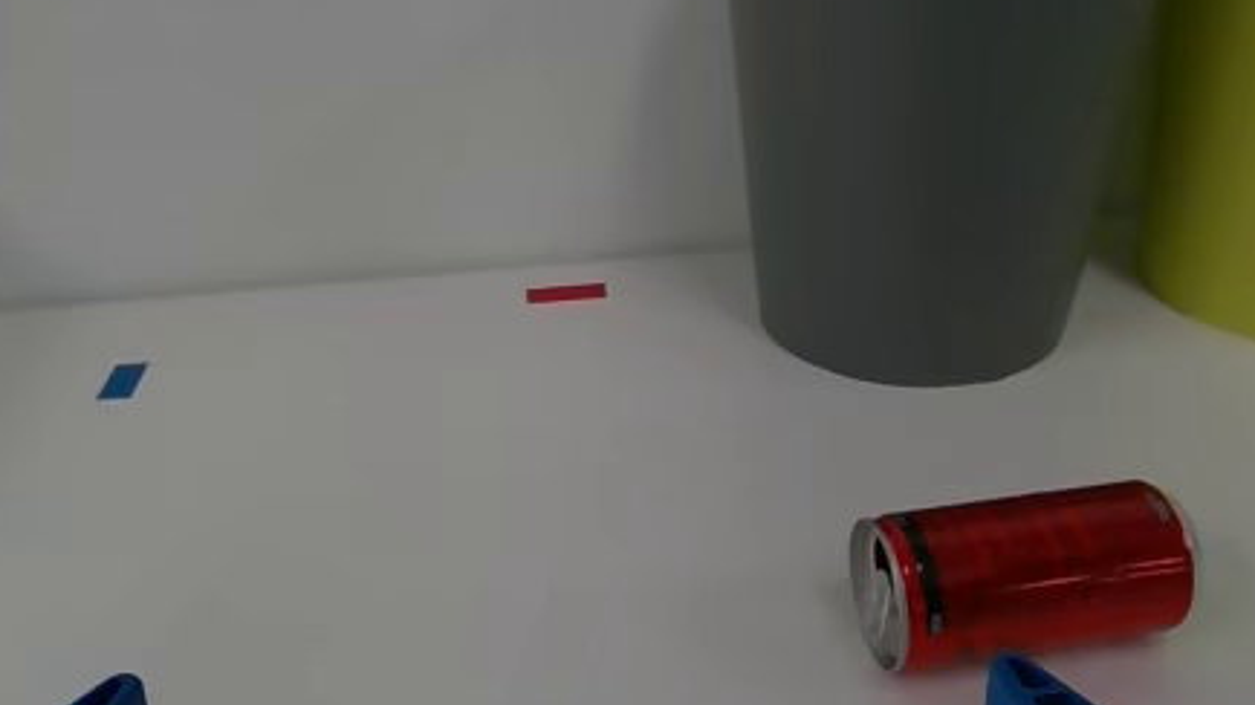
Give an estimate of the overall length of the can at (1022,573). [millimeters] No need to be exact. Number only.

108

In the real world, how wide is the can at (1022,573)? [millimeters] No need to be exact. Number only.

50

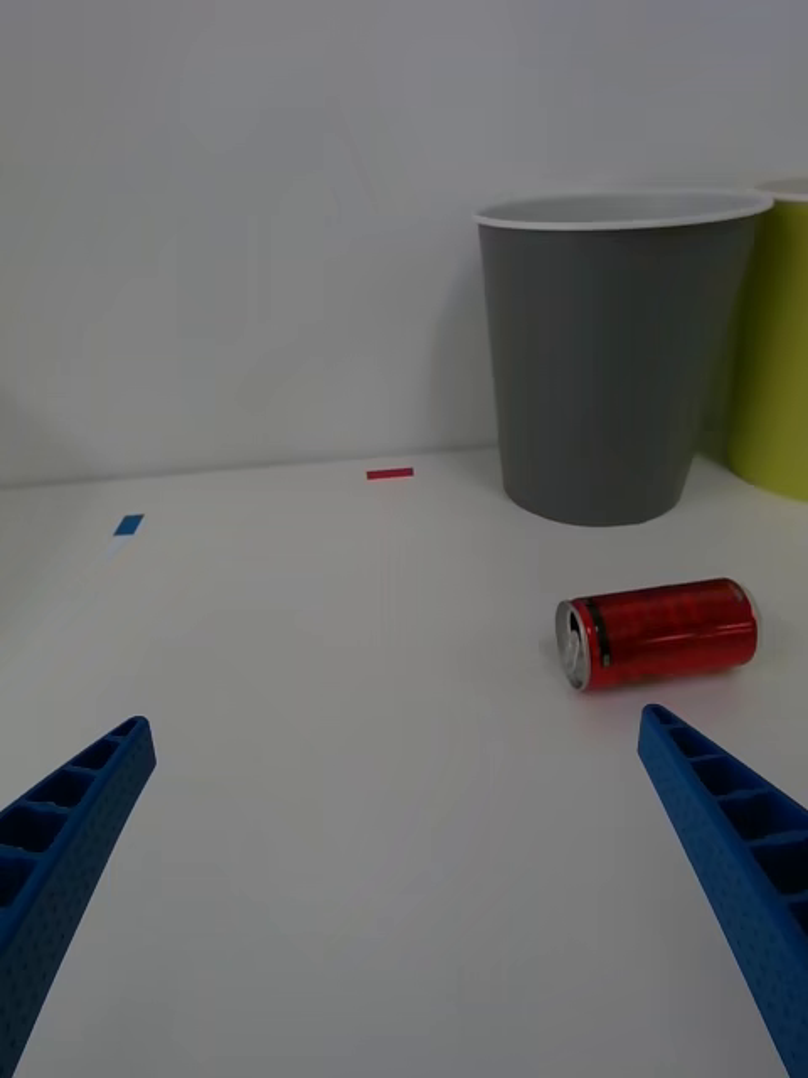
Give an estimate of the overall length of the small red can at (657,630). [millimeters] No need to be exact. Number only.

109

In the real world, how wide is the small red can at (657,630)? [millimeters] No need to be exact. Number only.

52

